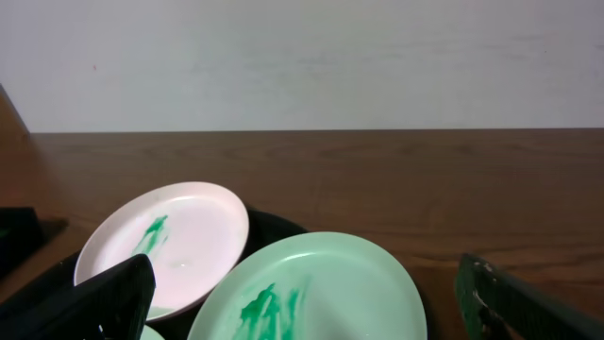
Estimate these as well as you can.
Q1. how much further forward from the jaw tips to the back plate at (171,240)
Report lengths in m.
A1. Something like 0.213 metres.

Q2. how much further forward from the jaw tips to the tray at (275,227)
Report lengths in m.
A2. Something like 0.246 metres.

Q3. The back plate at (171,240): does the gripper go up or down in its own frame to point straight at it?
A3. Move the gripper down.

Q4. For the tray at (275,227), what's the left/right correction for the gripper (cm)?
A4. 3.2 centimetres left, approximately.

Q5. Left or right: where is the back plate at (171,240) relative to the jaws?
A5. Left, judging by the image.

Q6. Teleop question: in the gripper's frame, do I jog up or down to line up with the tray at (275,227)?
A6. Go down.

